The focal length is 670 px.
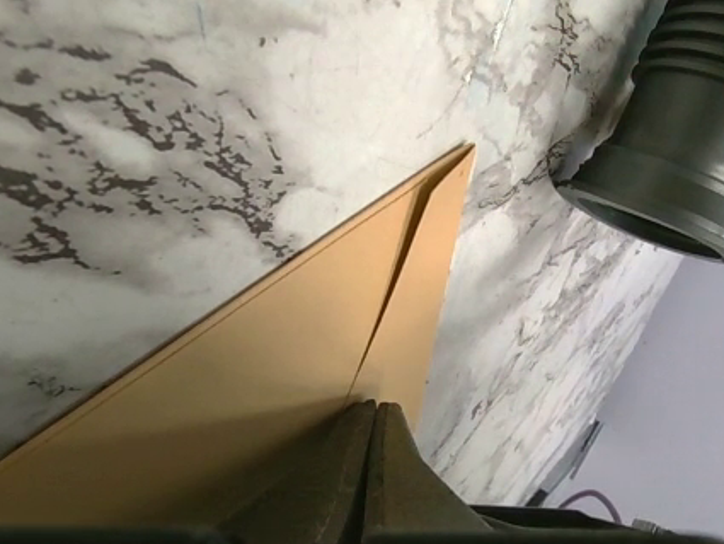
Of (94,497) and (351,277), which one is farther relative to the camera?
(351,277)

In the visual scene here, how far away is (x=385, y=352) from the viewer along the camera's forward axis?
0.479 ft

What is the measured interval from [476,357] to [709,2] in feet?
0.385

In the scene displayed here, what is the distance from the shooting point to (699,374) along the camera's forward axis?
76.7cm

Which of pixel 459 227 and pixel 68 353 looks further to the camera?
pixel 459 227

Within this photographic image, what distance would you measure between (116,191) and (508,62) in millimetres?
87

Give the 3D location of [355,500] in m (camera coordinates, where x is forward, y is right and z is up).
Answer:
(0.090, -0.001, -0.031)

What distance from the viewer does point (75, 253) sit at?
70mm

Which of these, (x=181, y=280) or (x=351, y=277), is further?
(x=351, y=277)

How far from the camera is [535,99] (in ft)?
0.494

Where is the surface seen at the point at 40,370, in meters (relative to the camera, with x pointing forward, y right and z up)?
(0.073, -0.034, -0.011)

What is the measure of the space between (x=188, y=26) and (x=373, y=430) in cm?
7.9

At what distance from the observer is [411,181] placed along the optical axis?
12.0cm

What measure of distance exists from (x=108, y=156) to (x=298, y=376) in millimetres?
61

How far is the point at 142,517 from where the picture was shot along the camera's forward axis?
101 millimetres

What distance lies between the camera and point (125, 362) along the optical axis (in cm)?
8.3

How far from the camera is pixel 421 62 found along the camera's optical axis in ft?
0.348

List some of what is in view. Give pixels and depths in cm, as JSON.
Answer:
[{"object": "envelope", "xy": [225, 410], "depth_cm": 10.5}]
